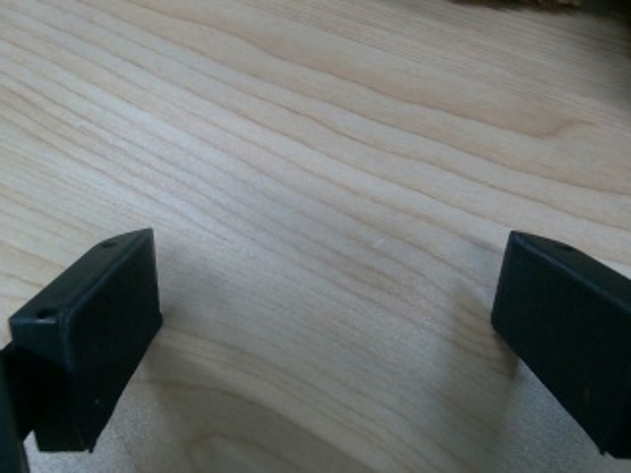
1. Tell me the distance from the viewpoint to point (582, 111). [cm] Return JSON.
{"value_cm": 13.8}
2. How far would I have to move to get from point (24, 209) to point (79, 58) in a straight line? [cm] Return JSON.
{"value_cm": 5.9}
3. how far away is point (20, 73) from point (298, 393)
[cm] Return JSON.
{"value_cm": 13.7}
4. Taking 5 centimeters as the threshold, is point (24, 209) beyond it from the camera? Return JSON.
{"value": true}
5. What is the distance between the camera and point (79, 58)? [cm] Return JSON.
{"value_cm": 14.0}
